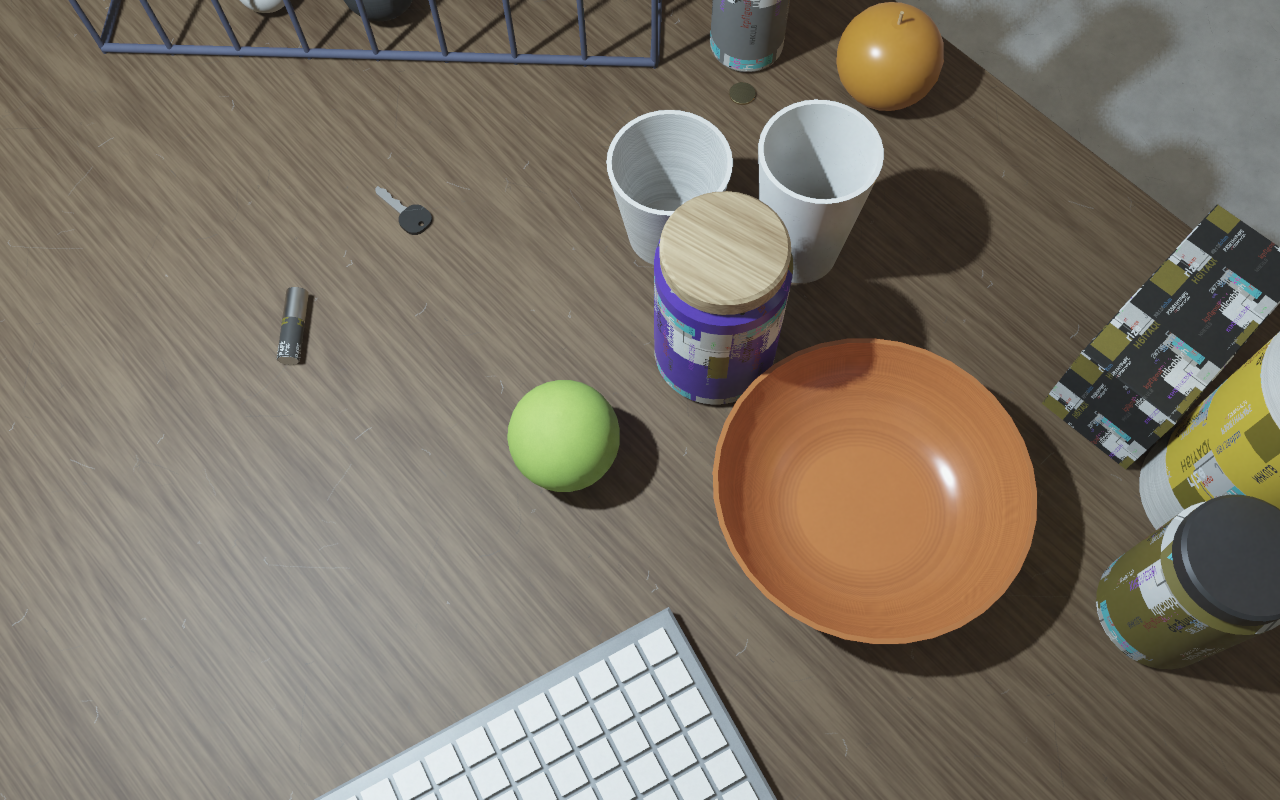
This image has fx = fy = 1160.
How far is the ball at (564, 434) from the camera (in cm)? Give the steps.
Physical span ≈ 6.5 cm
Endpoints: (524, 475), (603, 396)
Span in pixels = √((603 − 524)² + (475 − 396)²) = 112 px
Depth = focal length × physical span ÷ span in pixels = 1160 × 6.5 ÷ 112 = 67.3 cm
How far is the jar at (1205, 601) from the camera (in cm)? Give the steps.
Physical span ≈ 7.0 cm
Endpoints: (1170, 520), (1226, 648)
Span in pixels = √((1226 − 1170)² + (648 − 520)²) = 140 px
Depth = focal length × physical span ÷ span in pixels = 1160 × 7.0 ÷ 140 = 58.0 cm
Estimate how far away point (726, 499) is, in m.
0.67
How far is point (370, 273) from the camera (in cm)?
77.3
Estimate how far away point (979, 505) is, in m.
0.69
